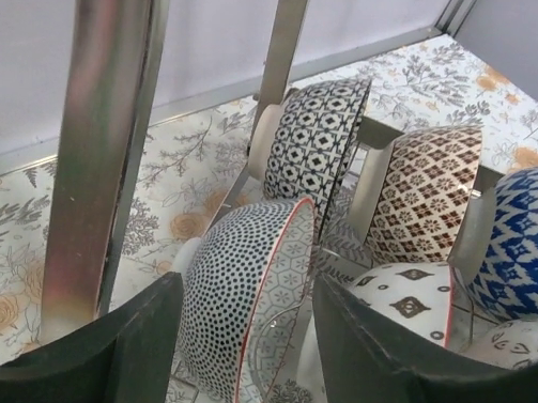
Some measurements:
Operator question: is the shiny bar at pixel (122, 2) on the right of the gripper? No.
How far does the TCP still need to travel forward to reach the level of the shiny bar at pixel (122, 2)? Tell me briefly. Approximately 1.3 centimeters.
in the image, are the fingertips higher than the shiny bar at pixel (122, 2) No.
